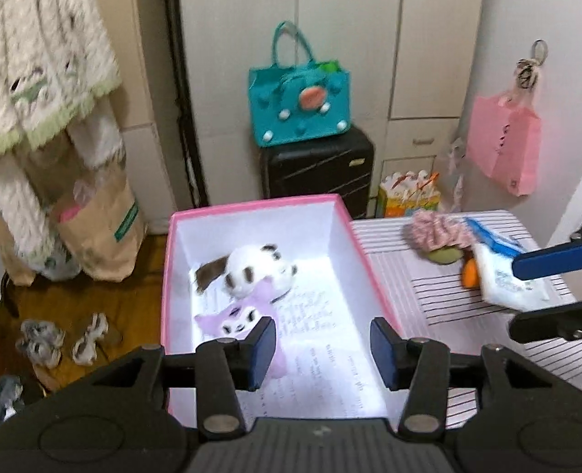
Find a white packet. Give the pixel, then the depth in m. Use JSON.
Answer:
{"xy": [505, 283], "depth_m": 0.390}

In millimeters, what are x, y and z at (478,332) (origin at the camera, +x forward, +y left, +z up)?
(389, -245, -126)

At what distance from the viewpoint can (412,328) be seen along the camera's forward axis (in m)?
0.40

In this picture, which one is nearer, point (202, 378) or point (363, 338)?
point (202, 378)

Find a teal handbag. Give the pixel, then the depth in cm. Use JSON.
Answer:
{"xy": [298, 100], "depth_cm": 92.3}

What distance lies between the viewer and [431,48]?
3.394ft

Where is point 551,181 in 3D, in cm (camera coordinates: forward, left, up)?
(81.3, -78.6, 17.5)

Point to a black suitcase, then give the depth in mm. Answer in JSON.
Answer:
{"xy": [317, 170], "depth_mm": 1037}

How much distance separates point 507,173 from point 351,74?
0.62 metres

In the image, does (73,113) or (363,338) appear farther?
(73,113)

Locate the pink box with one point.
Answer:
(365,255)

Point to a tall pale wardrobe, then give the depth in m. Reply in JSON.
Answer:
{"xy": [352, 54], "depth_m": 1.020}

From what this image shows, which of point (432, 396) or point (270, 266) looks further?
point (270, 266)

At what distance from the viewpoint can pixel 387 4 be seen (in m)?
0.91

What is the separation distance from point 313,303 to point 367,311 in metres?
0.10

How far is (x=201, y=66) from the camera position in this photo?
0.95 meters

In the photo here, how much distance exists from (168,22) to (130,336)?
3.797 feet

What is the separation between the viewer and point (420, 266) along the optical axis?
47.9 centimetres

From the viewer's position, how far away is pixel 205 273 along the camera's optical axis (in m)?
0.45

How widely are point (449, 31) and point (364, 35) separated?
0.34 metres

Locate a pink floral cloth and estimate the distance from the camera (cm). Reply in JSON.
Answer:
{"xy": [436, 232], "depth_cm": 44.1}

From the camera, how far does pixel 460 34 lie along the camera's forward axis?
1.00 metres

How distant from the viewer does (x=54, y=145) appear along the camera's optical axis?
1.04 metres
